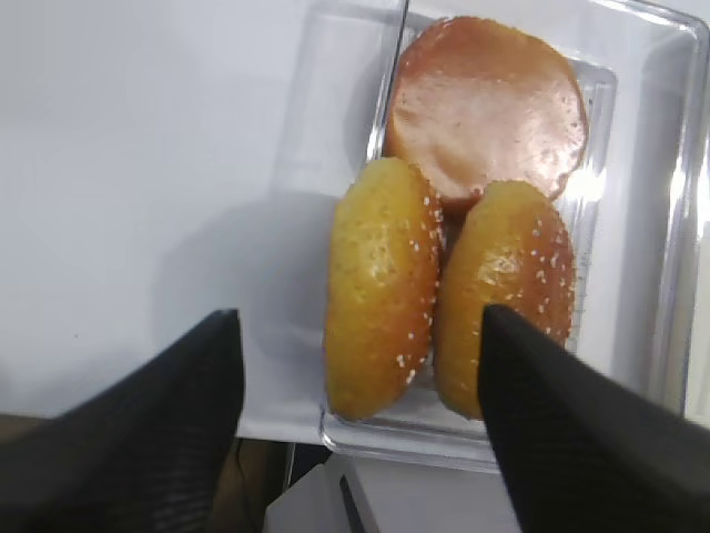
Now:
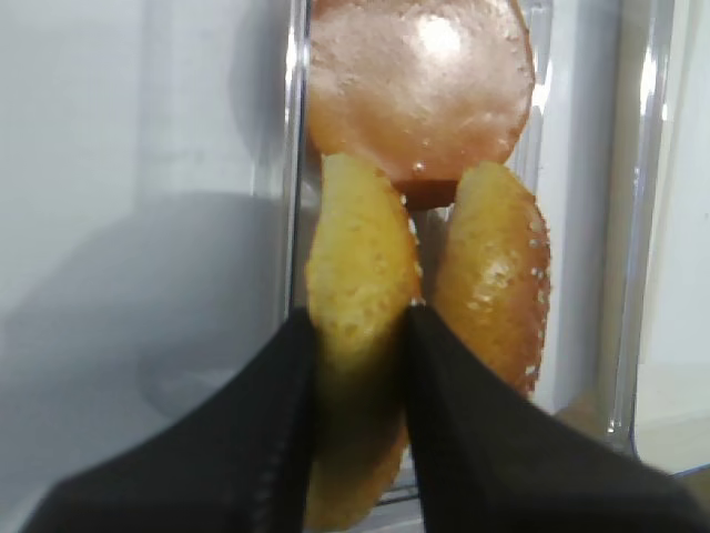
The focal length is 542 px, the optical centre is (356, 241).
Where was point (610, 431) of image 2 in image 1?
hidden
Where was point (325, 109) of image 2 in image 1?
[408, 138]
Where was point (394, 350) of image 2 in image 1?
moved
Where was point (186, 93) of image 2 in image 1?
[314, 124]
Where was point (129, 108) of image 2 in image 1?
[275, 130]
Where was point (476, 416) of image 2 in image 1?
on the gripper
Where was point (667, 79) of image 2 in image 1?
out of view
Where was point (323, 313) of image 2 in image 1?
moved
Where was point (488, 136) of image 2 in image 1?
[540, 174]
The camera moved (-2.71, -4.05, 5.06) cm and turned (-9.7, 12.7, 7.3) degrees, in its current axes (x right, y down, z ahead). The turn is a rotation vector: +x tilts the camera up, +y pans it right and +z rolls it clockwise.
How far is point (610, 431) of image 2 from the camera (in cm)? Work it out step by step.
In image 1: hidden, so can't triangulate
Depth ≈ 25.6 cm
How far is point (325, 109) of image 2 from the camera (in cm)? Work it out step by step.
In image 1: (408, 138)
Lens distortion: small
With the camera's turn undone = (408, 138) rotated by (9.7, -12.7, -7.3) degrees = (267, 39)
Disparity in y = 39 - 109 = -70 px
Pixels from centre = 39 - 241 = -202 px
Depth = (focal length * move down - pixels from centre * move ahead) / disparity = (542 * (-4.05) - (-202) * 5.06) / (-70) = (-2195.1 - (-1022.12)) / (-70) = -1172.98 / (-70) = 16.8 cm
